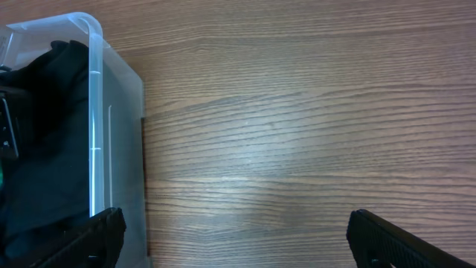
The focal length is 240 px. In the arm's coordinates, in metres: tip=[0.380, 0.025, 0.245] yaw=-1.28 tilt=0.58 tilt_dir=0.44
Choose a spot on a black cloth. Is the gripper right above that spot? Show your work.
Black cloth: pixel (45, 190)
Going straight down, the gripper lands at: (253, 183)
Error right in the picture ~ -0.274 m
Error up in the picture ~ -0.013 m
Picture right, in the arm's axes = (cos(yaw), sin(yaw)) = (cos(-1.28), sin(-1.28)) = (0.287, -0.958)
Picture up, in the arm's axes = (-sin(yaw), cos(yaw)) = (0.958, 0.287)
Move = error right * picture right + error up * picture up = -0.274 * (0.287, -0.958) + (-0.013) * (0.958, 0.287) = (-0.091, 0.259) m
Target = tip + move = (0.380, 0.025) + (-0.091, 0.259) = (0.289, 0.284) m
Length of the move = sqrt((-0.091)**2 + 0.259**2) = 0.275 m
Lined up (within 0.02 m)? 0.275 >= 0.02, so no
